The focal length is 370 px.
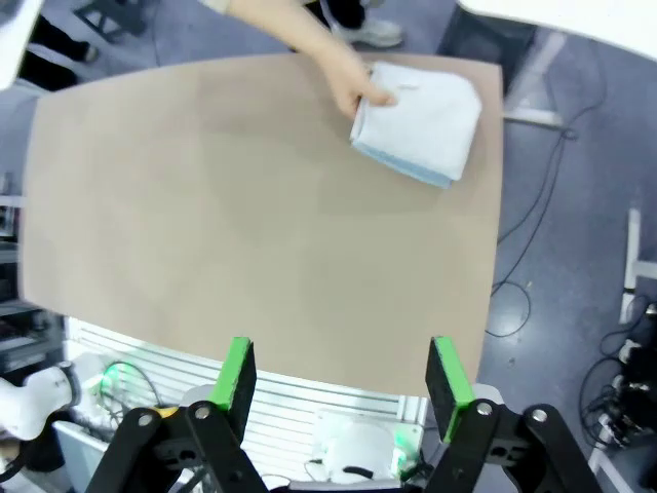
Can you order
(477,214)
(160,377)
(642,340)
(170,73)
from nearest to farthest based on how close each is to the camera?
(477,214) → (170,73) → (160,377) → (642,340)

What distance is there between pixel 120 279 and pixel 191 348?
0.229 metres

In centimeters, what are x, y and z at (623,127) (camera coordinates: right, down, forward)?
(134.0, -57.4, 124.7)

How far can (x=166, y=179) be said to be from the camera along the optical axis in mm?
697

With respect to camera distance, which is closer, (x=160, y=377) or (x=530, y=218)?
(x=160, y=377)

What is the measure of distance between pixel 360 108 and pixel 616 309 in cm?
151.7

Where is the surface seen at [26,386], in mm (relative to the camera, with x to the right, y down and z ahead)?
(-740, 324, 647)

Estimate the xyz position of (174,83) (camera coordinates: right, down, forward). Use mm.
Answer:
(-330, -360, 687)

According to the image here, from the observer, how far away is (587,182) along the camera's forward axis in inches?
51.49

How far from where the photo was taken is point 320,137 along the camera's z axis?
0.630m

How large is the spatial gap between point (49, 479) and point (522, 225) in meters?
3.188

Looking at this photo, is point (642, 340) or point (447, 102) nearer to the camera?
point (447, 102)

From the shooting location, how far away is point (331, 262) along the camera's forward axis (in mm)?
636

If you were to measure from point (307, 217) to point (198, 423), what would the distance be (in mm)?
559

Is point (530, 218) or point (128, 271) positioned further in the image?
point (530, 218)

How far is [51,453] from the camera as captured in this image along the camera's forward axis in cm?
149.2

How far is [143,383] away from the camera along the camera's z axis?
35.32 inches

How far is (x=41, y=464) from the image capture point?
1.375m

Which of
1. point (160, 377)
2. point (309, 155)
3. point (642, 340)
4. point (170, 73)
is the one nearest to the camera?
point (309, 155)

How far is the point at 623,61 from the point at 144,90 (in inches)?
78.32

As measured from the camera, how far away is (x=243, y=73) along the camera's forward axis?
65.4cm

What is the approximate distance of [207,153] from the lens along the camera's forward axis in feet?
2.214

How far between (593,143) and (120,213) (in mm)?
1753
